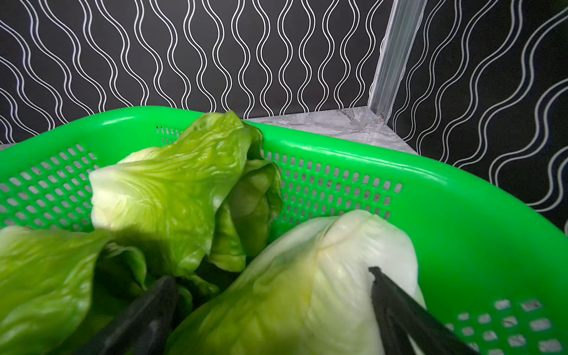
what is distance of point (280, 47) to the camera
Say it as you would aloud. sixteen inches
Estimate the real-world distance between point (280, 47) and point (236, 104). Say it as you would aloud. six inches
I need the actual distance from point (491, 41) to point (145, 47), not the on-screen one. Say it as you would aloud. twenty-one inches
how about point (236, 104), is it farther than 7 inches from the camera yes
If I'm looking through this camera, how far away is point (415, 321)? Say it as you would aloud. three inches
